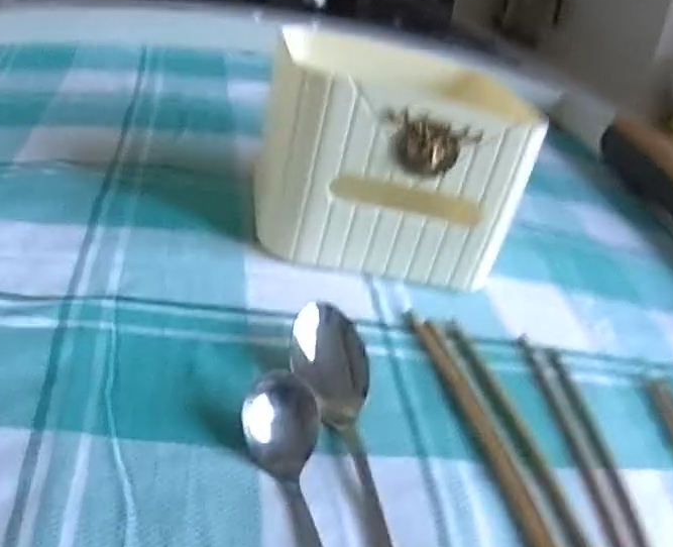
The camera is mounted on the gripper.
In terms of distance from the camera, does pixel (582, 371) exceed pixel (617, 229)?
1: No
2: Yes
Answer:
1
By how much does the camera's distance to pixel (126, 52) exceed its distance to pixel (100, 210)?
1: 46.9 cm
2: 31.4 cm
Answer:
2
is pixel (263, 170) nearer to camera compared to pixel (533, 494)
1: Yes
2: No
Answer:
2
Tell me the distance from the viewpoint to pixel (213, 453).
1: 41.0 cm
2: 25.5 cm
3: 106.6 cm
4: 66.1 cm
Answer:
2
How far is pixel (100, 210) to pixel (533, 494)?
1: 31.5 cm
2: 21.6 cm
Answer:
1
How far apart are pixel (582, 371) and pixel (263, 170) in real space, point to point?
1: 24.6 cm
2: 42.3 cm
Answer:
1
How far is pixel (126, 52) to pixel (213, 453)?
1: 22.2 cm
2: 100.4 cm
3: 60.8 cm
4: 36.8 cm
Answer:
3
